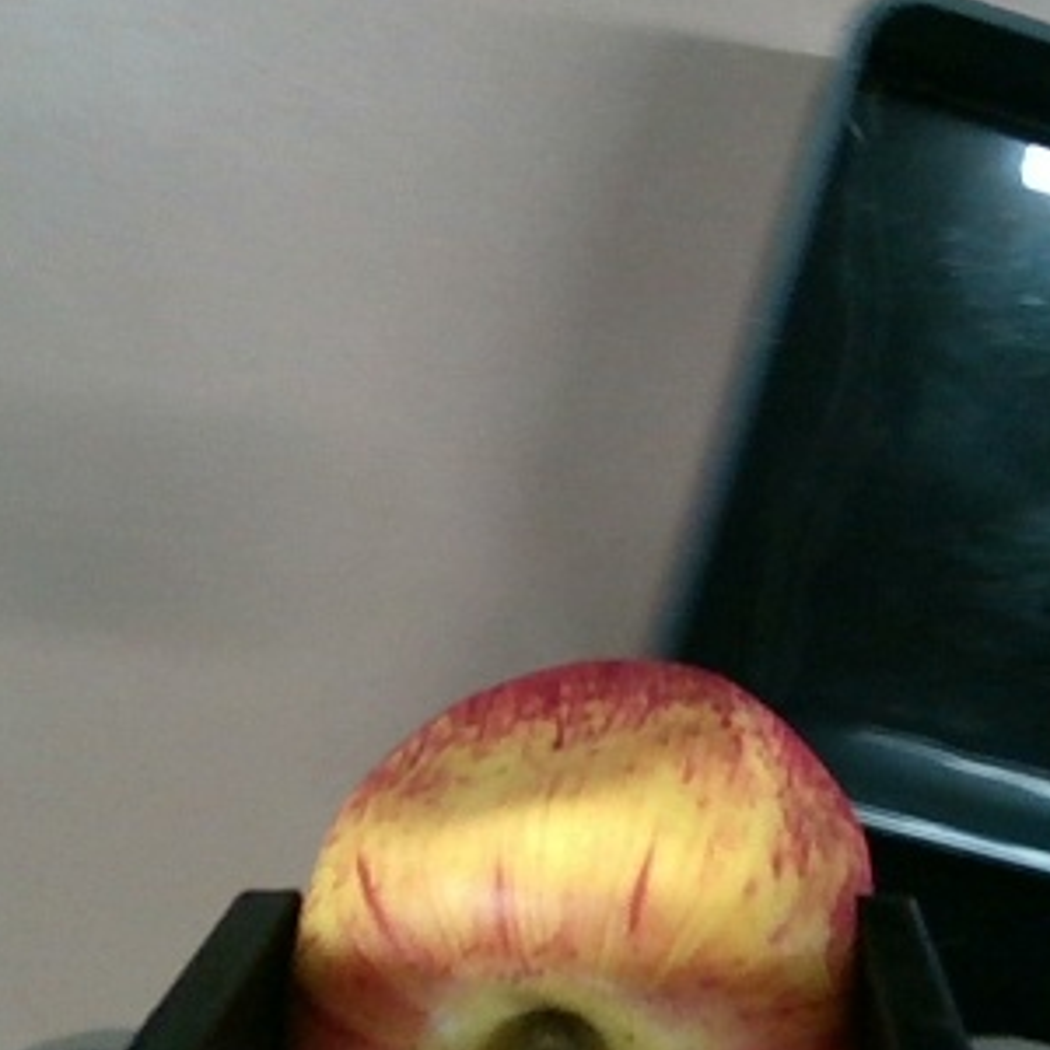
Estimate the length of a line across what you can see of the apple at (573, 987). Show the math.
Real size ≈ 5.6 cm
Edge pixels: (299, 987), (848, 987)
Apparent size = 848 - 299 = 549 px
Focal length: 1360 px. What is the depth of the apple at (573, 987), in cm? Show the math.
Distance = focal length · real size / apparent size = 1360 · 5.6 / 549 = 13.9 cm
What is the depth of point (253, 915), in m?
0.148
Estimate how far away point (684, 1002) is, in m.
0.132
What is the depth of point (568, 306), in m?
0.390
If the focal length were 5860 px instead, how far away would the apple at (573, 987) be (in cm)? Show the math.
Distance = focal length · real size / apparent size = 5860 · 5.6 / 549 = 59.8 cm
